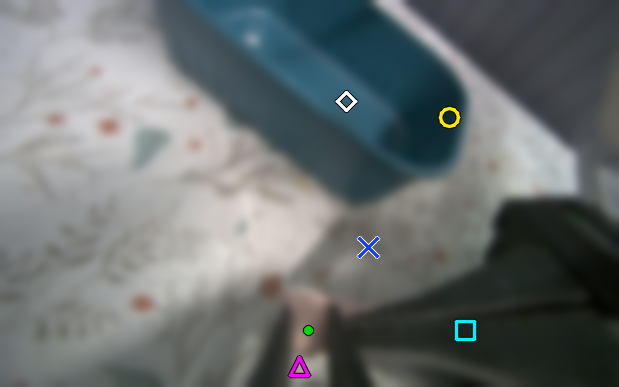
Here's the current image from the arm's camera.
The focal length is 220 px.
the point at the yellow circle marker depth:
0.18 m
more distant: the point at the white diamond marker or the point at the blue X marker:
the point at the white diamond marker
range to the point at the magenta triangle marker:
0.12 m
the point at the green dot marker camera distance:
0.10 m
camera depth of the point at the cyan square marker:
0.07 m
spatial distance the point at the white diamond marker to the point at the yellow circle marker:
0.10 m
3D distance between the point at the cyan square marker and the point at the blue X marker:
0.09 m
